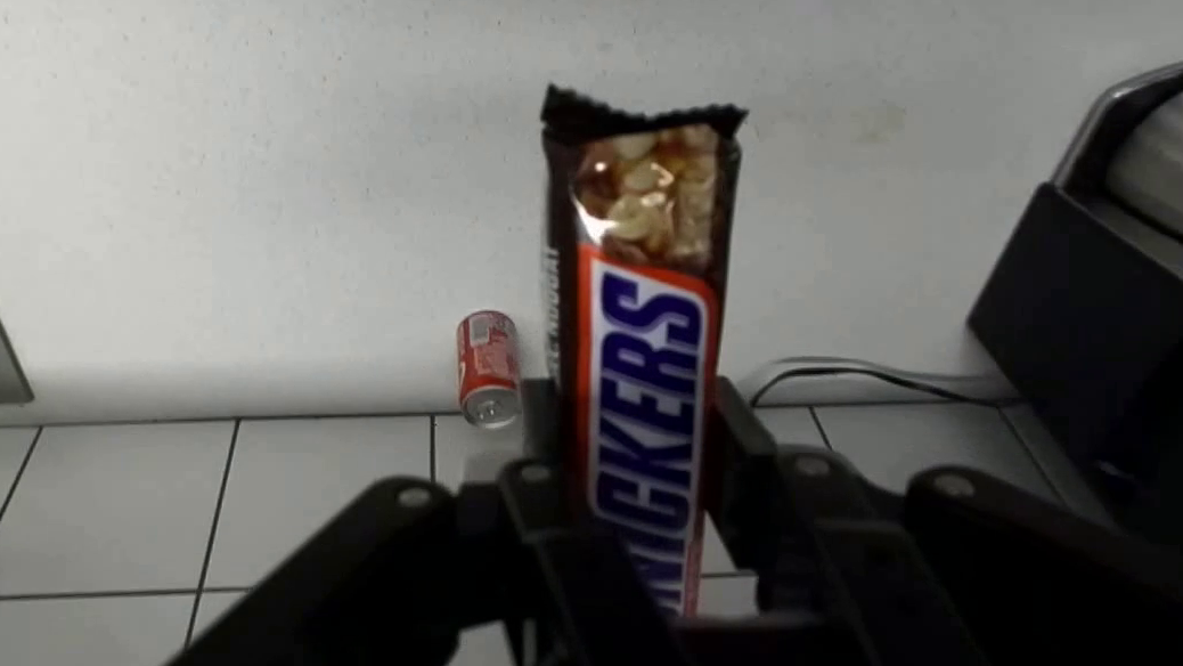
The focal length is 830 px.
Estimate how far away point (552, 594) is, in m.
0.093
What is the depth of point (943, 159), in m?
0.695
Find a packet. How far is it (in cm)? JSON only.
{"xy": [642, 168], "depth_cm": 13.0}
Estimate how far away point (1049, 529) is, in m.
0.108
